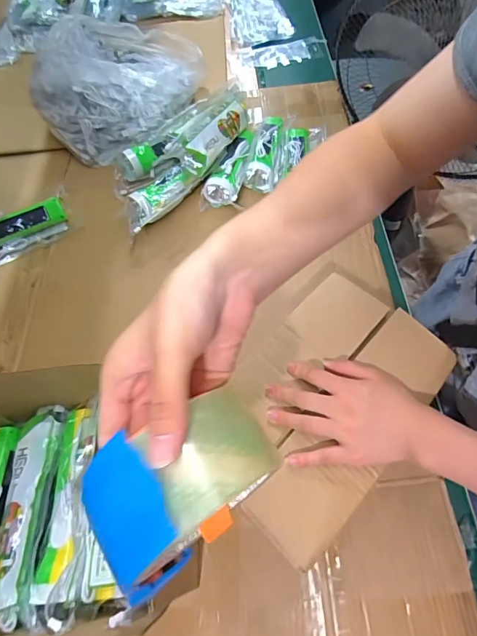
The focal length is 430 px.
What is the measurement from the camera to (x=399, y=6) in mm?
614

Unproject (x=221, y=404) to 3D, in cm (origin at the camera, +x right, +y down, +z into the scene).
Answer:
(-0.9, 4.5, 24.7)

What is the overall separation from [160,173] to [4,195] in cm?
32.8

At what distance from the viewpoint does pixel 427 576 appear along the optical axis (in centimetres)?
50.3

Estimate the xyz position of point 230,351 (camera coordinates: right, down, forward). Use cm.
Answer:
(-0.4, 1.8, 26.2)

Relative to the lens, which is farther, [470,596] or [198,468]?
[470,596]

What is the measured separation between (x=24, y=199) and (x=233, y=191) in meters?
0.438

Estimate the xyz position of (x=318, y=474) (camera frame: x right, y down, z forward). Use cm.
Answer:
(8.0, 14.7, 44.0)

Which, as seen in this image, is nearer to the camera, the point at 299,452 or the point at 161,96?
the point at 299,452

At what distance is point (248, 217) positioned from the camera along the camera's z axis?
273mm

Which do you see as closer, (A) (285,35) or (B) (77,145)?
(B) (77,145)

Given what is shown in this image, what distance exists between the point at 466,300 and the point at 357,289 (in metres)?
0.124

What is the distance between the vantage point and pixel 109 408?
254 millimetres

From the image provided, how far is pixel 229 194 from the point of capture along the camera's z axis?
0.716 metres

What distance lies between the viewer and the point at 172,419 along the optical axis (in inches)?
8.40

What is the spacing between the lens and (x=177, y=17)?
1089mm

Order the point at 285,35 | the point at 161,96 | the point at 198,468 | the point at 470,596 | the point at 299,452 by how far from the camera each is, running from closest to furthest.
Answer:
1. the point at 198,468
2. the point at 299,452
3. the point at 470,596
4. the point at 161,96
5. the point at 285,35

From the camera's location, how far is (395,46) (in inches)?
26.66

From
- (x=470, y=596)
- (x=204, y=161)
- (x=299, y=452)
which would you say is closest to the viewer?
(x=299, y=452)

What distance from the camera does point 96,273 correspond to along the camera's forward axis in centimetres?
71.3

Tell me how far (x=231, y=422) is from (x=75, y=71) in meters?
0.779

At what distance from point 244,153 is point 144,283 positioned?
0.303 meters

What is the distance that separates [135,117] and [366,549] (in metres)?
0.775
